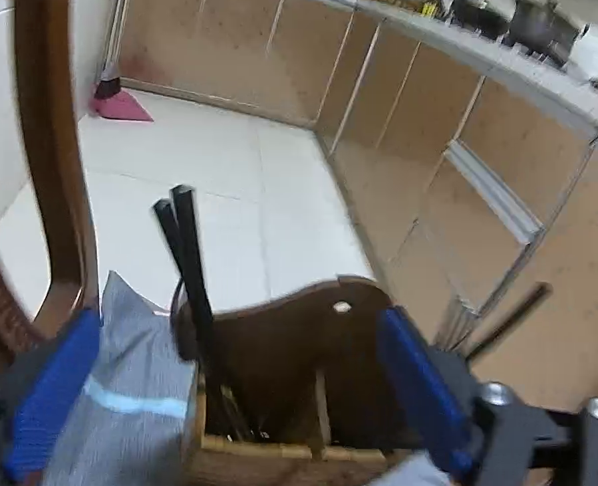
What distance is the wooden utensil holder located at (285, 457) from the camera at? -> Around 20.9 centimetres.
Which one is closer to the lens, the point at (366, 131) or the point at (573, 260), in this image? -> The point at (573, 260).
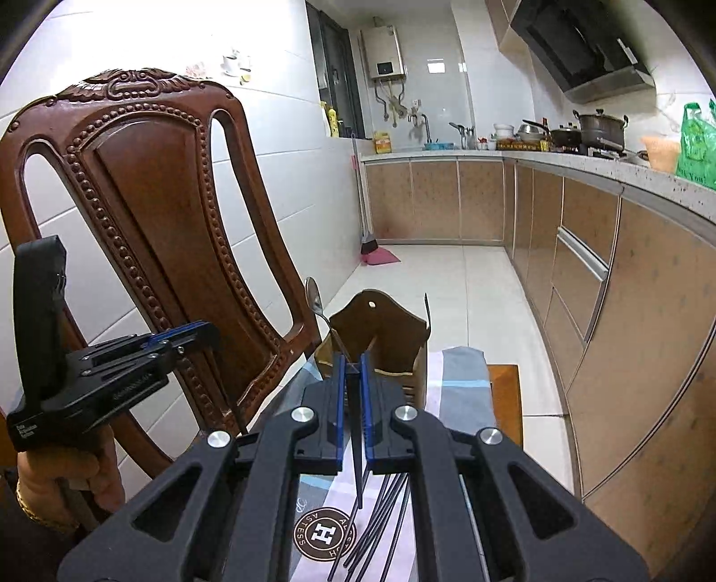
What distance is the spoon located at (313, 296) from the camera at? -> Around 40.6 centimetres.
Which one is closer to the lens, the grey-and-white cloth located at (457, 381) or the point at (297, 89), in this image? -> The grey-and-white cloth located at (457, 381).
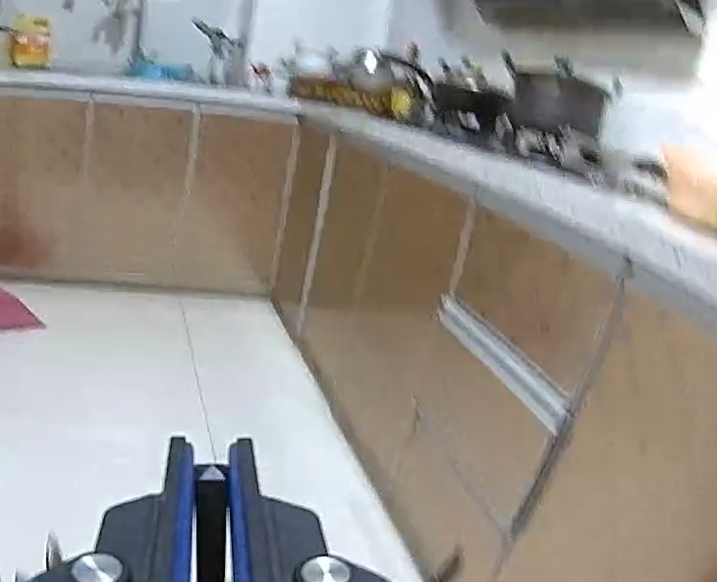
What distance is the point at (390, 217) from the camera at? -> Around 142.8 centimetres.
Which one is closer to the lens, the point at (204, 424) or the point at (27, 117), in this image? -> The point at (204, 424).
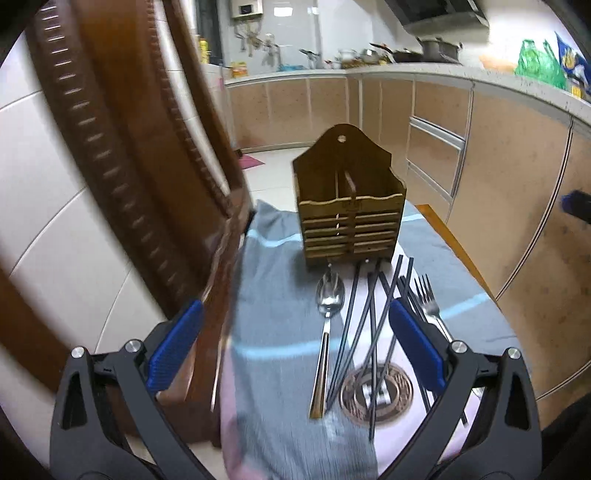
What distance is the fork located at (430, 310) from the camera at? -> Around 25.4 centimetres.
Which one is closer to the lens, the spoon located at (327, 325) or the cloth located at (273, 295), in this image? -> The spoon.
